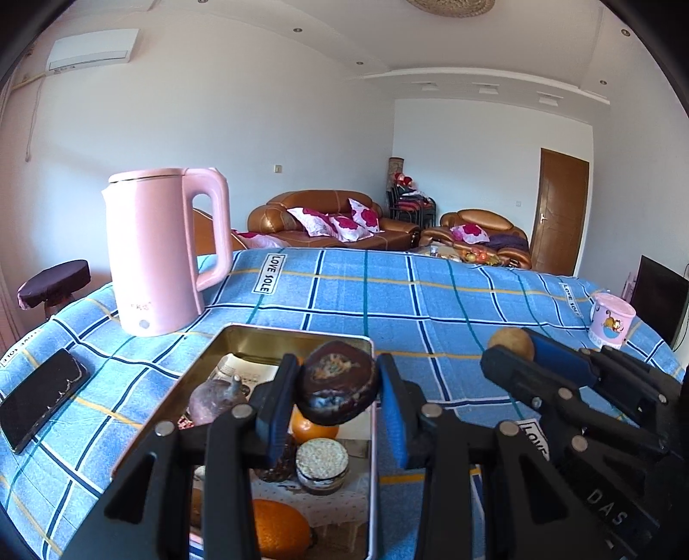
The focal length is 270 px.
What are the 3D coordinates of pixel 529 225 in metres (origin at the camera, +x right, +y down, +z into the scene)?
(2.996, -1.080, 3.189)

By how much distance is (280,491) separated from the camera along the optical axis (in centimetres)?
13.8

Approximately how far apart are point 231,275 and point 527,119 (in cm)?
472.8

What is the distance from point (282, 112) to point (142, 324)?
289.4cm

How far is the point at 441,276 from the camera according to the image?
434 mm

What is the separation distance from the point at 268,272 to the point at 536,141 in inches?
179.94

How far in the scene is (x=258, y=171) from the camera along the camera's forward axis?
2388 millimetres

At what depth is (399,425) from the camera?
0.076m

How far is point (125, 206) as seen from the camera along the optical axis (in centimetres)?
23.0

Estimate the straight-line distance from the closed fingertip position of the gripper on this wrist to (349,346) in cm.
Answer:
1.6

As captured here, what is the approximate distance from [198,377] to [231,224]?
2447 millimetres

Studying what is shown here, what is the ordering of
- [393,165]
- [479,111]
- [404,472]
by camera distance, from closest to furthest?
[404,472], [479,111], [393,165]

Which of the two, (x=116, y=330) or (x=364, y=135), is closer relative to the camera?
(x=116, y=330)

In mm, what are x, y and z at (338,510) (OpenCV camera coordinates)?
(1, 139, 127)

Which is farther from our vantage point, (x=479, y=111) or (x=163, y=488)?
(x=479, y=111)

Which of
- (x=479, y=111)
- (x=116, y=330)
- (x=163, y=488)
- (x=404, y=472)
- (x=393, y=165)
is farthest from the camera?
(x=393, y=165)

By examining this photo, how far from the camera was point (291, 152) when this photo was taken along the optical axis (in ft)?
8.584

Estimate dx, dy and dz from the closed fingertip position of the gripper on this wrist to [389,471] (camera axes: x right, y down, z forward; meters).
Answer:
(0.038, 0.093, 0.027)

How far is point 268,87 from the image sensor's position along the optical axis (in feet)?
6.727

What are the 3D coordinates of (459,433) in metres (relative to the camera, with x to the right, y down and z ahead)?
(0.037, 0.042, 0.066)

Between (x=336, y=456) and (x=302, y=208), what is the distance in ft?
8.125

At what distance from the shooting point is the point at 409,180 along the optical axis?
12.842 feet

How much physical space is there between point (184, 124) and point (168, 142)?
0.219 m

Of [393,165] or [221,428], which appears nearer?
[221,428]

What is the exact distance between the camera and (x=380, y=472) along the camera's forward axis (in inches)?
6.18

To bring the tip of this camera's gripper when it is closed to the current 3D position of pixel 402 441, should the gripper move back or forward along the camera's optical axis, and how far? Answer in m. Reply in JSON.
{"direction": "back", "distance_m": 0.060}

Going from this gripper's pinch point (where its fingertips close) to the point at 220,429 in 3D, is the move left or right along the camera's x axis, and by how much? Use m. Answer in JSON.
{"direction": "left", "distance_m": 0.035}
